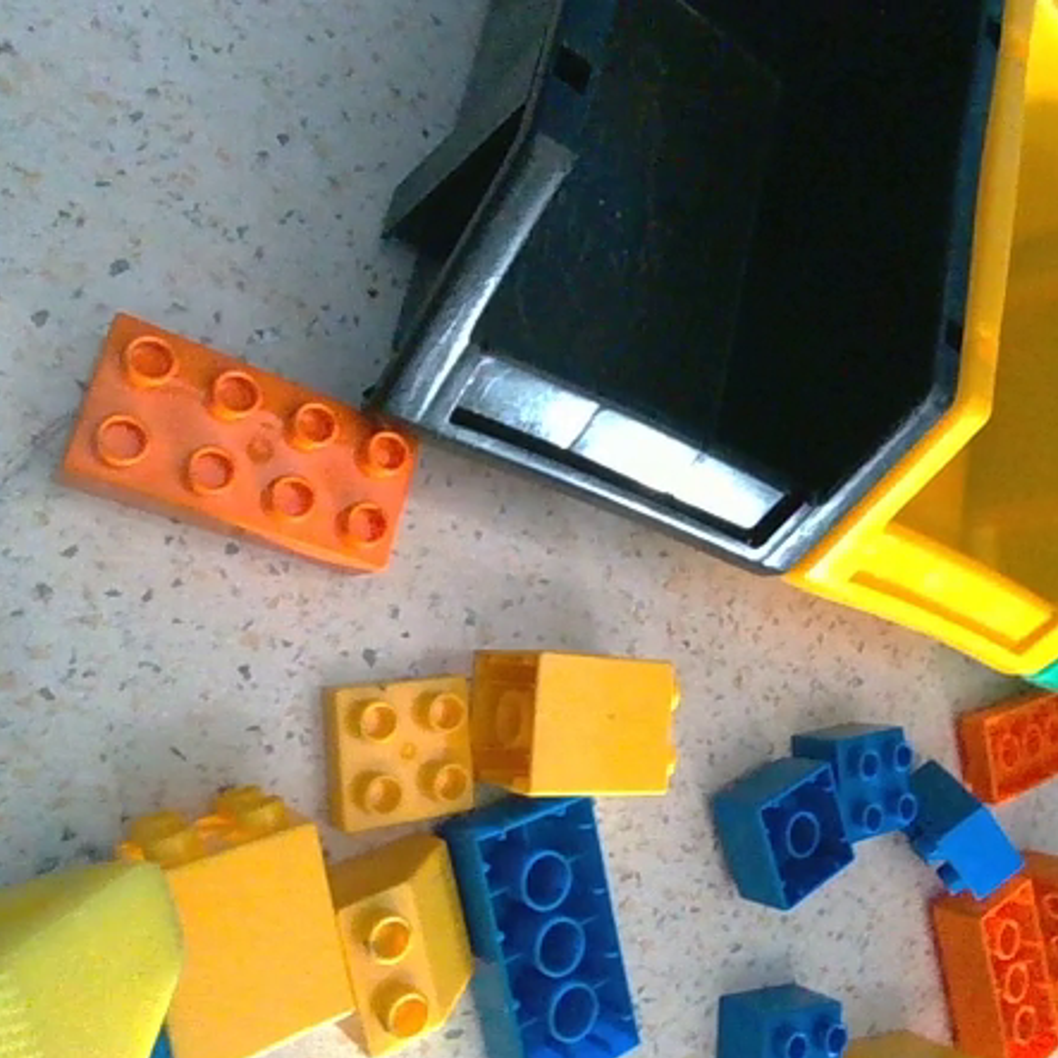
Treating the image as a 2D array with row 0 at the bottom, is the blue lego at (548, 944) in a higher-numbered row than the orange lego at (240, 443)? no
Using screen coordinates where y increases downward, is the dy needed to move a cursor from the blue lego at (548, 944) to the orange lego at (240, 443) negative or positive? negative
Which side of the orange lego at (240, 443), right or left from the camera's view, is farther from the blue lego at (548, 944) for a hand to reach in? left
